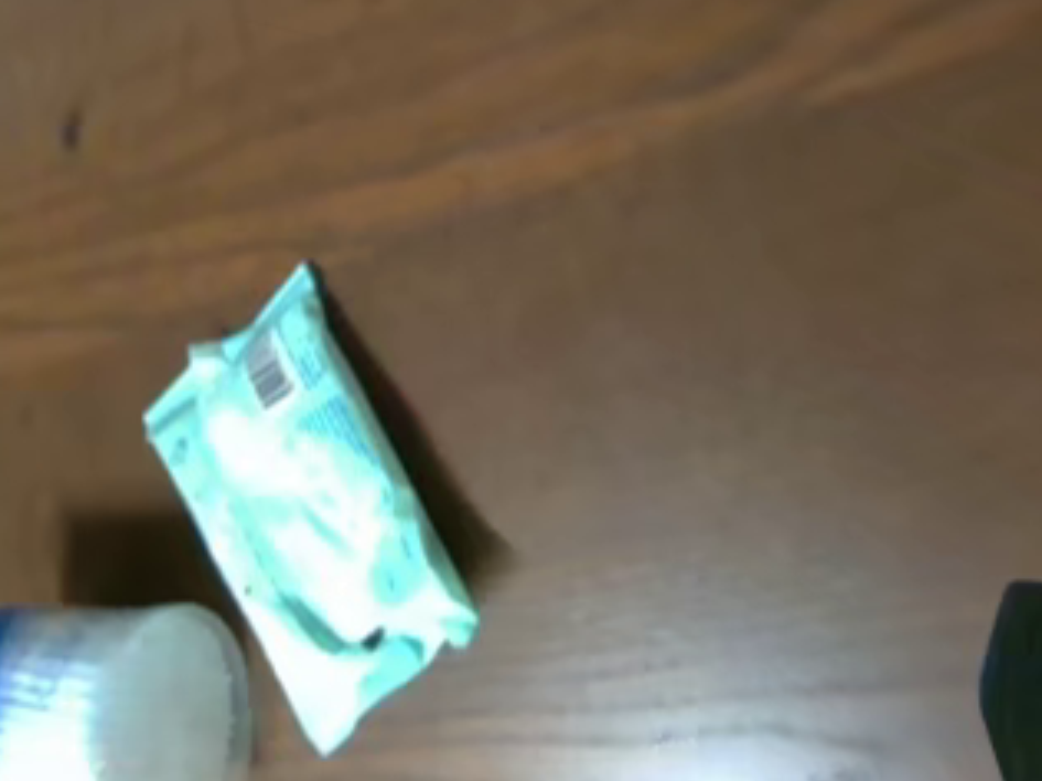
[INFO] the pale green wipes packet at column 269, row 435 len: 0.13m
